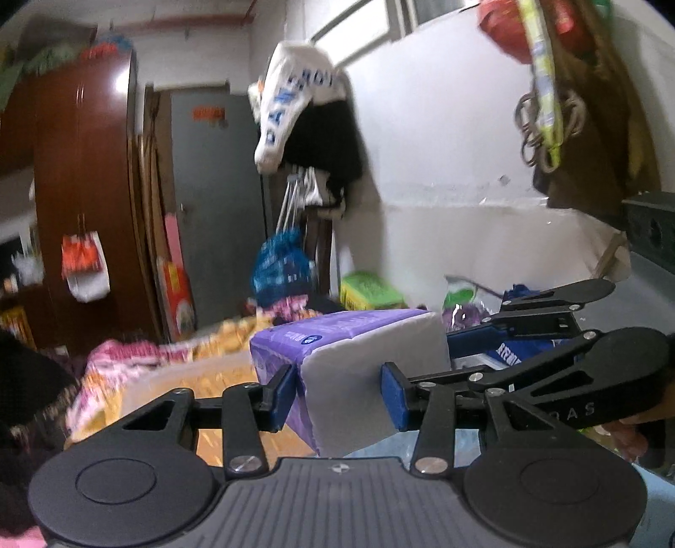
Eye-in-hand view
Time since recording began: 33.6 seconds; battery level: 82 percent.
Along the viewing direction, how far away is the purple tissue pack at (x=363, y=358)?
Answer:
It's roughly 14.6 centimeters from the lens.
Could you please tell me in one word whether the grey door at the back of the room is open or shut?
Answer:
Shut
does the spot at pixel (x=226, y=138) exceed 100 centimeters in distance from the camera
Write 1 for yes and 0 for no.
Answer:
1
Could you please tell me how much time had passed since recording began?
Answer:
33.6 seconds
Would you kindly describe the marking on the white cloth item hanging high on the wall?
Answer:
It has large blue lettering printed on it.
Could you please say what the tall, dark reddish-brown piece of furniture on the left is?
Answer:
It is a tall wooden wardrobe or cabinet.
